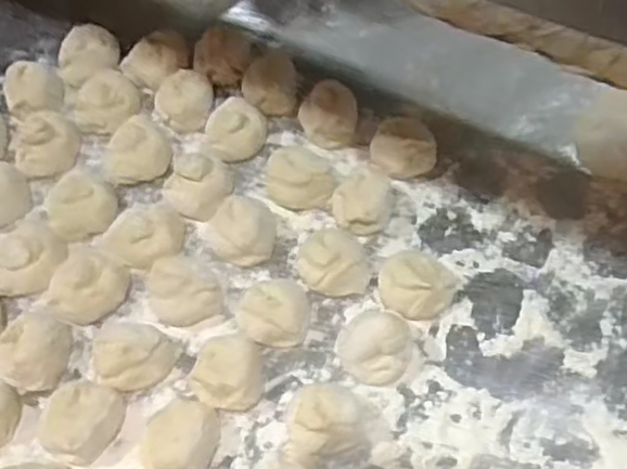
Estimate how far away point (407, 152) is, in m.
0.572
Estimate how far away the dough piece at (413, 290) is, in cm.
53.1
